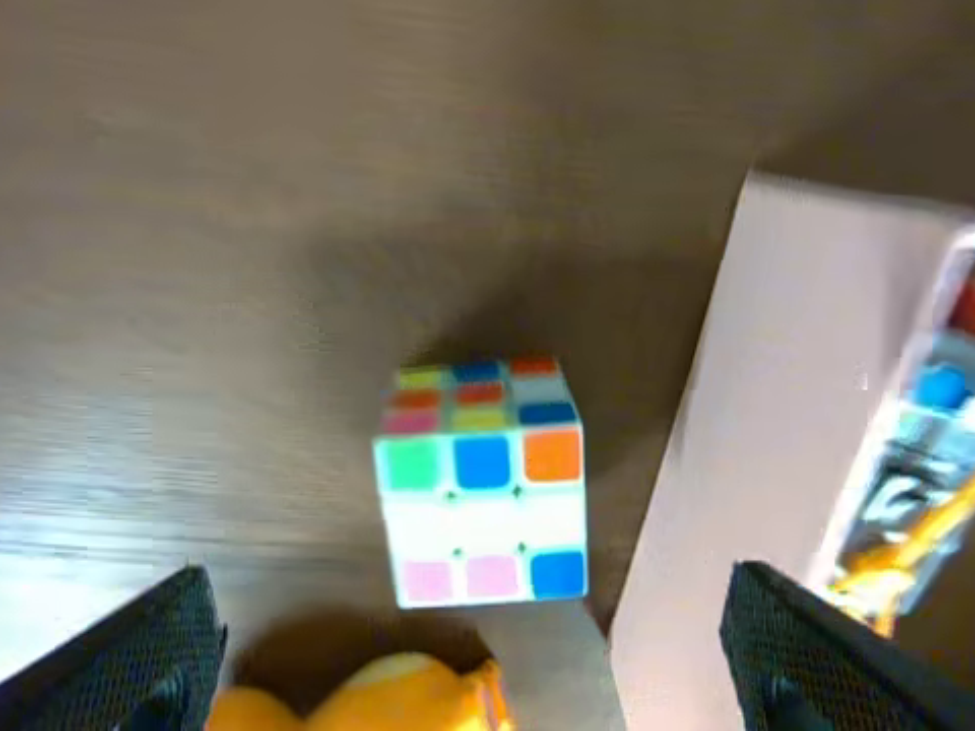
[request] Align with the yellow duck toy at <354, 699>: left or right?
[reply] left
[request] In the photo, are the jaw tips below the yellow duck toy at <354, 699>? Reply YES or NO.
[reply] NO.
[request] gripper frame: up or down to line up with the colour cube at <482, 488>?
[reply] down
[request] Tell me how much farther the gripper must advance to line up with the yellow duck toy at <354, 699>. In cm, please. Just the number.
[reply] 8.9
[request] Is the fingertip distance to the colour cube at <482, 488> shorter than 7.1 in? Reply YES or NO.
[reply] YES.
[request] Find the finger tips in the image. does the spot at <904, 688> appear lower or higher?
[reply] Lower.
